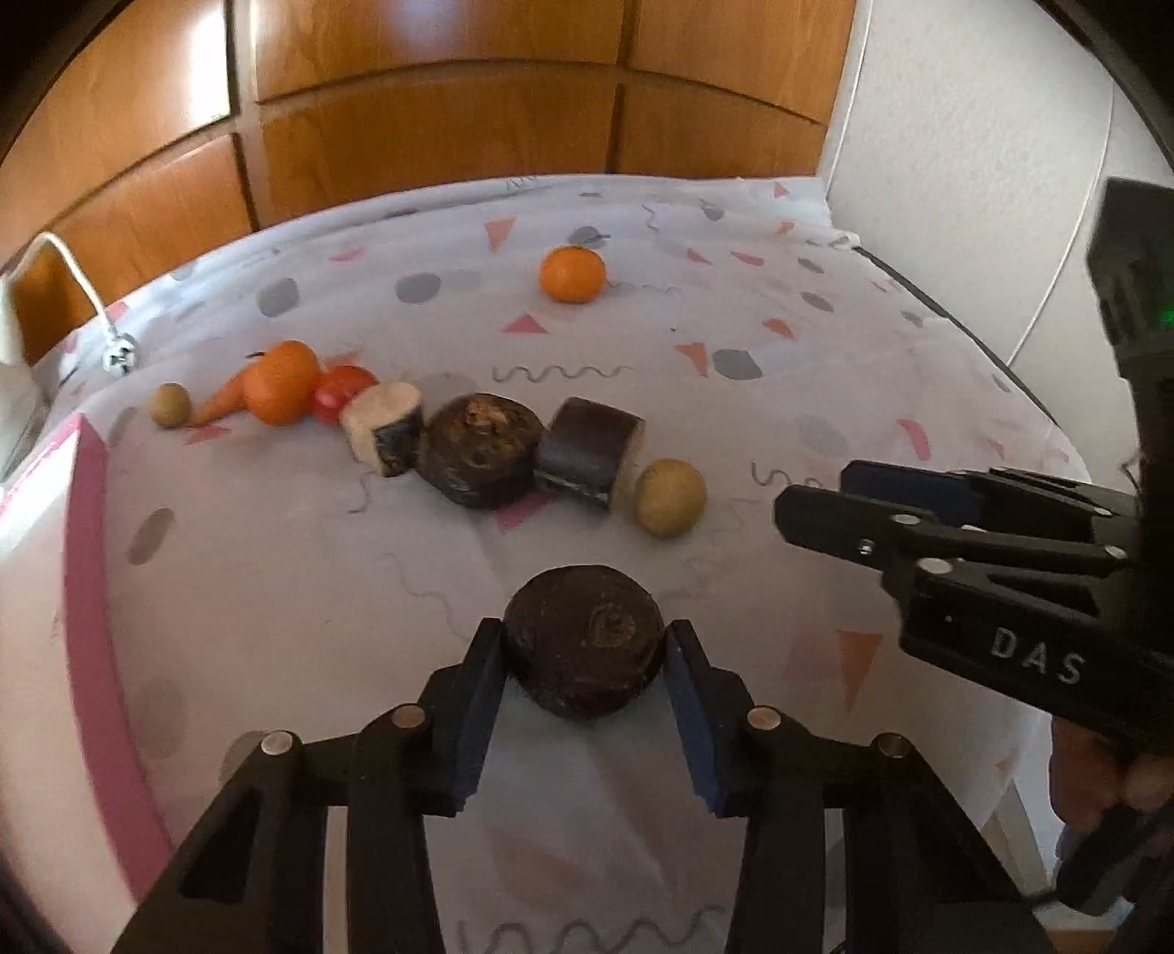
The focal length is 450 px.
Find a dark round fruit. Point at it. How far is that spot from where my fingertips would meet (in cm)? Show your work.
Where the fingertips would meet: at (582, 628), depth ≈ 13.1 cm
Dark round fruit: at (585, 630), depth ≈ 10.9 cm
Ahead = object depth - fingertip depth = 10.9 - 13.1 = -2.2 cm
Right of the fingertips ≈ 0.1 cm
Down from the fingertips ≈ -0.5 cm
Total distance = √(ahead² + right² + down²) = √((-2.2)² + 0.1² + (-0.5)²) = 2.3 cm
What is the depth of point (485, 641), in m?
0.105
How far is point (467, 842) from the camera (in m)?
0.090
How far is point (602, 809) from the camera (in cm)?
9.9
